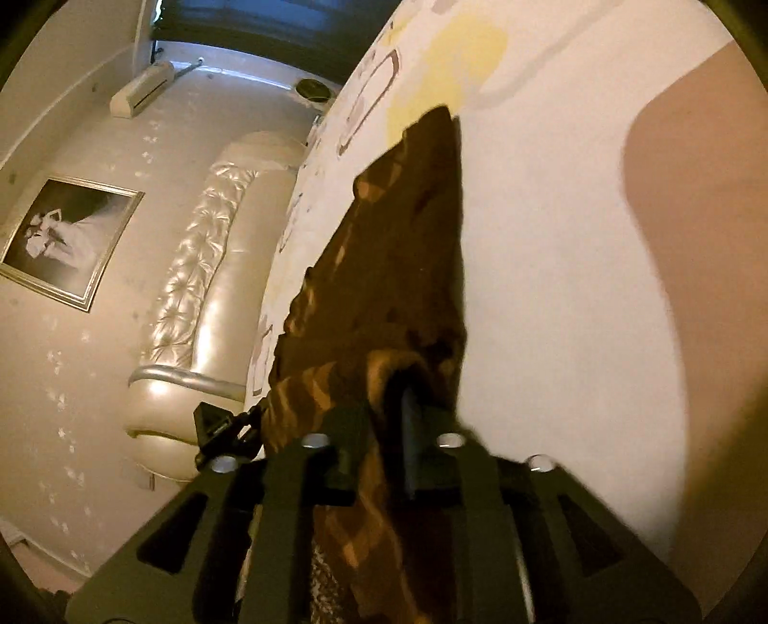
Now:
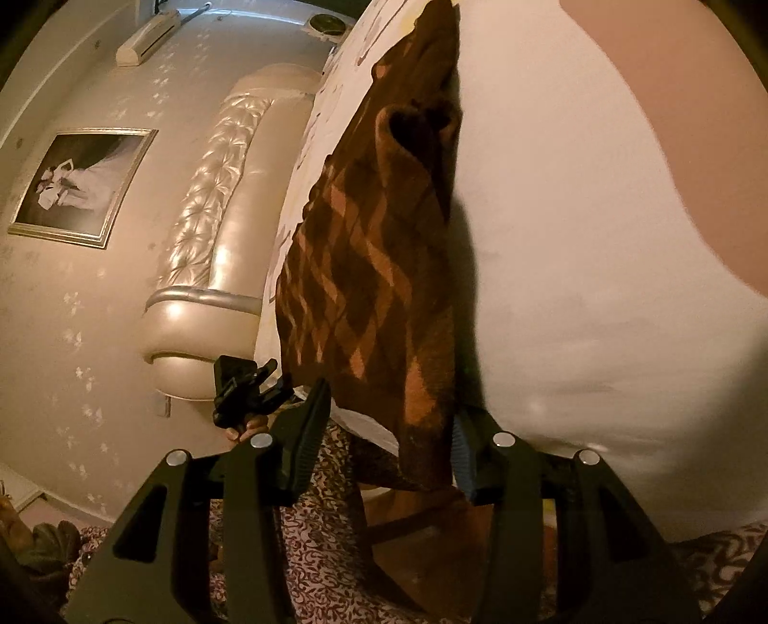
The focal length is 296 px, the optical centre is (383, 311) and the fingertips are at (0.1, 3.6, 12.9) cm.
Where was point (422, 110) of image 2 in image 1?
[422, 350]
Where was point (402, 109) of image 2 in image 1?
[401, 361]
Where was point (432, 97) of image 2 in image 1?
[433, 325]
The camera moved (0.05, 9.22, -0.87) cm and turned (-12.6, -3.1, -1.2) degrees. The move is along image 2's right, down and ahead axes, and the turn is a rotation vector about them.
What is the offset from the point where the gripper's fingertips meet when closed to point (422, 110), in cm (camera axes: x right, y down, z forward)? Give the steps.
In image 1: (422, 350)
Lens distortion: too large to triangulate
Depth by eye: about 12.7 cm
Right of the camera: about 2.0 cm
Down from the camera: about -10.5 cm
From the fingertips = (right, down, depth) - fingertips = (2.0, -10.5, 12.7) - (0.1, 3.6, 12.9) = (1.9, -14.1, -0.2) cm
If I closed now, would that point be between the fingertips? no
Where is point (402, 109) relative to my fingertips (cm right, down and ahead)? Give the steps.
In image 1: (401, 361)
Lens distortion: too large to triangulate
Depth by eye: about 11.8 cm
Right of the camera: about 0.9 cm
Down from the camera: about -9.7 cm
From the fingertips = (right, down, depth) - fingertips = (0.9, -9.7, 11.8) - (0.1, 3.6, 12.9) = (0.8, -13.3, -1.1) cm
If I closed now, would that point be between the fingertips? no
